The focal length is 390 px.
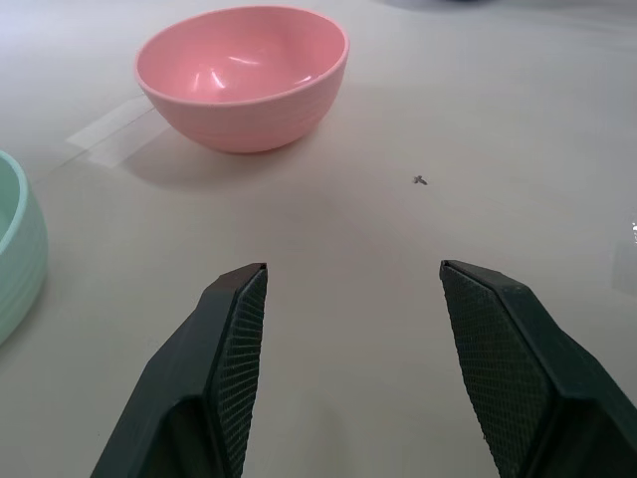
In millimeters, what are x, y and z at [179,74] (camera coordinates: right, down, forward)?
(-103, -124, 289)

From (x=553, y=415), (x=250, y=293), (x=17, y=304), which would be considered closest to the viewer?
(x=553, y=415)

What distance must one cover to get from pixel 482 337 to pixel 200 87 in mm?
292

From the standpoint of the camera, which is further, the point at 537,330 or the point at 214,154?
the point at 214,154

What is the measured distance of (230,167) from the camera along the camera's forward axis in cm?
27.2

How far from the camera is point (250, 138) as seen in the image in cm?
23.7

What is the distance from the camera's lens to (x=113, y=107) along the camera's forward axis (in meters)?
0.337

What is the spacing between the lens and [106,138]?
307 millimetres

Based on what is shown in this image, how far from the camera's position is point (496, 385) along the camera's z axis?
0.073 m

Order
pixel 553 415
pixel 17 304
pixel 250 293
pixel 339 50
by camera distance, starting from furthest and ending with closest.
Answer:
1. pixel 339 50
2. pixel 17 304
3. pixel 250 293
4. pixel 553 415

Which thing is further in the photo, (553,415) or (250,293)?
(250,293)

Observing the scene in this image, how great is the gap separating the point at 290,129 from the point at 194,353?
0.650ft

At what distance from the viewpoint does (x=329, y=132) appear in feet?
0.943

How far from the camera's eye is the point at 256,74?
0.322 m

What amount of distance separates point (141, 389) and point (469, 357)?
0.066 meters

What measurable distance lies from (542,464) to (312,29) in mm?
293

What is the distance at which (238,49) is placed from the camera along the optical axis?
12.36 inches

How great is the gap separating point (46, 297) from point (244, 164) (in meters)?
0.141

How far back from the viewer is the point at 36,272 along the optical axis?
0.184 m

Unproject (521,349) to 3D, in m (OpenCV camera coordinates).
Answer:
(0.034, 0.018, 0.065)

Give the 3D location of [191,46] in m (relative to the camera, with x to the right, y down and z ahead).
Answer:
(-0.096, -0.147, 0.293)

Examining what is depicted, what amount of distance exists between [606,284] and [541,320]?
0.542ft

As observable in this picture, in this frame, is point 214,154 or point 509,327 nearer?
point 509,327
